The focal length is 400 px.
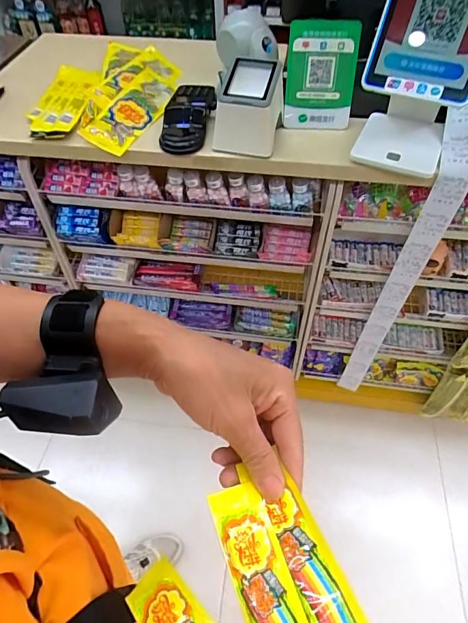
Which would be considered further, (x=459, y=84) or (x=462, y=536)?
(x=462, y=536)

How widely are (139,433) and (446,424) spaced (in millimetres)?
965

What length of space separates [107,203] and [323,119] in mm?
442

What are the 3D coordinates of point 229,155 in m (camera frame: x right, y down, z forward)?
(-0.007, -0.260, 0.671)

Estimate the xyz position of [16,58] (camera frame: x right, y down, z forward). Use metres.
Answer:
(-0.483, -0.563, 0.892)

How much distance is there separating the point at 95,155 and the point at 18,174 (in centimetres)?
24.2

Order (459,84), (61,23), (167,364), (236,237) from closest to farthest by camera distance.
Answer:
(167,364) < (459,84) < (236,237) < (61,23)

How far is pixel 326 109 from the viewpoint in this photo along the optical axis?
0.687 meters

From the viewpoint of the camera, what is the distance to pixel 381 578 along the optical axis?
43.79 inches

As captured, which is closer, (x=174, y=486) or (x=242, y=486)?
(x=242, y=486)

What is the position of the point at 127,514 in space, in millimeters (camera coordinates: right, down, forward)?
(-338, 645, 1273)

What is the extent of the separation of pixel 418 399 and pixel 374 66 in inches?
36.51

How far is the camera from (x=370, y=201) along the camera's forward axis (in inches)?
29.39

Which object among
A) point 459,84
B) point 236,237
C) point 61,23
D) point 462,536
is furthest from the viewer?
point 61,23

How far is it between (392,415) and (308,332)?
454mm

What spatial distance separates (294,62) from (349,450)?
41.56 inches

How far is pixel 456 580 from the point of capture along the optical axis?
1072 millimetres

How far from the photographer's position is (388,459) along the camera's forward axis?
4.015 feet

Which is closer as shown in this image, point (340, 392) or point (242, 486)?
point (242, 486)

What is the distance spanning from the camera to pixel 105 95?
2.453 feet

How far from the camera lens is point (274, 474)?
255 mm

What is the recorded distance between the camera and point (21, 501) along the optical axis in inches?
12.90

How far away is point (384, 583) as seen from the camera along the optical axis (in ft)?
3.618
